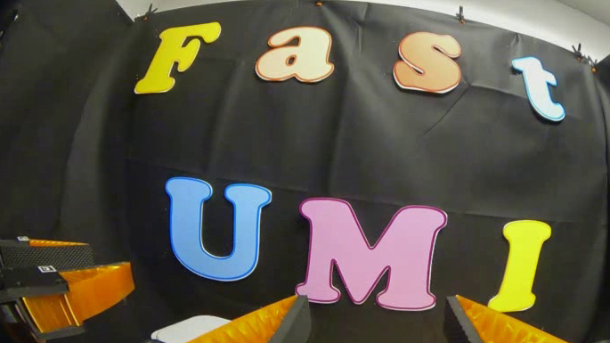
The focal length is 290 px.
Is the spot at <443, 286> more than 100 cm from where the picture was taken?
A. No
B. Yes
A
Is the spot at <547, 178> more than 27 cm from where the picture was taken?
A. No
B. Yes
B
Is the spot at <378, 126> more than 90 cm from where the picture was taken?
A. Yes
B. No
B
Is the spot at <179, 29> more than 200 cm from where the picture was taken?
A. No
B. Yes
A
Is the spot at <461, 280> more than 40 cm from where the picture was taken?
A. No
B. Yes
B
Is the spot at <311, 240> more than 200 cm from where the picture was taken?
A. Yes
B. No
B
